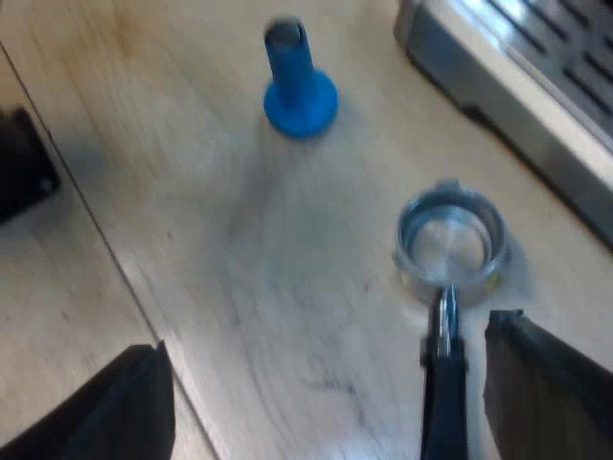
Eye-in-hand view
* **length (the blue tamper):** 7.6 centimeters
